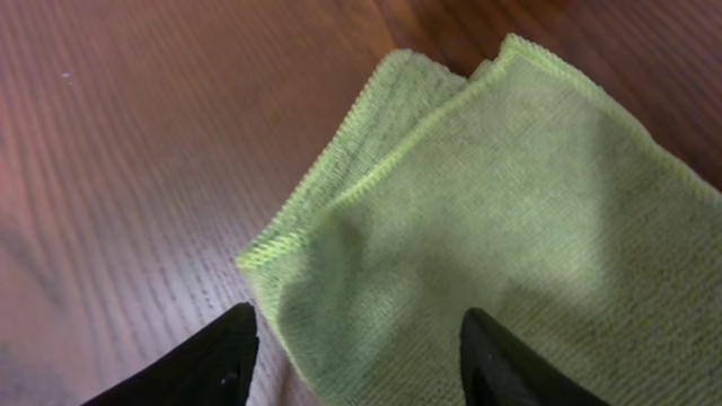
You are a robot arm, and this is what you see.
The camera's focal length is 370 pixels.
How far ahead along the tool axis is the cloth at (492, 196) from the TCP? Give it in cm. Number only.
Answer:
4
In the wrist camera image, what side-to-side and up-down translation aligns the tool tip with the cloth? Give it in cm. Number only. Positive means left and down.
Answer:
[-4, -2]
